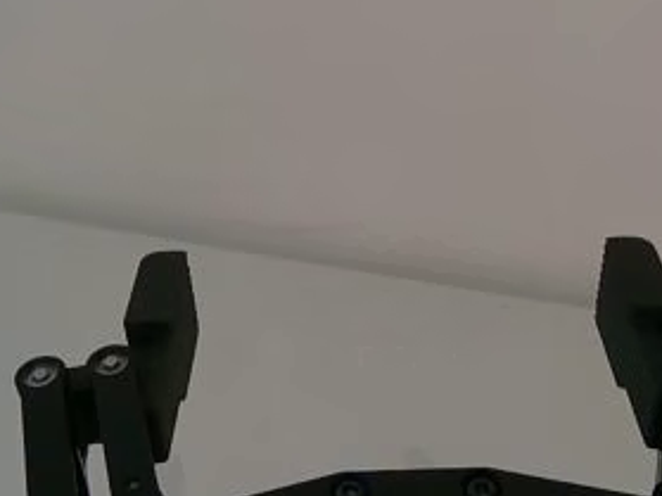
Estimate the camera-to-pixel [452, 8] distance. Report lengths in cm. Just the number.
40.8

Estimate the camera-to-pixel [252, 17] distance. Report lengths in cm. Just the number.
43.1

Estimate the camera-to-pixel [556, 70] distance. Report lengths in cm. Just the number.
41.6

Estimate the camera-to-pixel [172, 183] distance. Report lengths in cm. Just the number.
49.6

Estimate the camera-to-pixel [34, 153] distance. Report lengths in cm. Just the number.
50.3

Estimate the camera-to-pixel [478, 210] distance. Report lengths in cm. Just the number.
46.7

